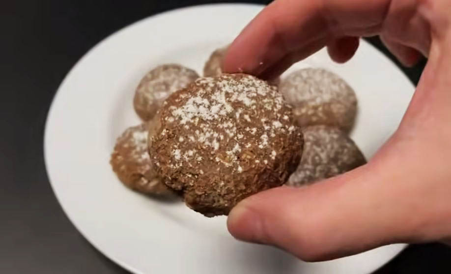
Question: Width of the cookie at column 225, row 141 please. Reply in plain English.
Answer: The width across the cookie at column 225, row 141 works out to 5.1 cm.

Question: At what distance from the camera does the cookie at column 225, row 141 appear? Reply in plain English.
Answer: The camera is separated from the cookie at column 225, row 141 by 30.5 cm.

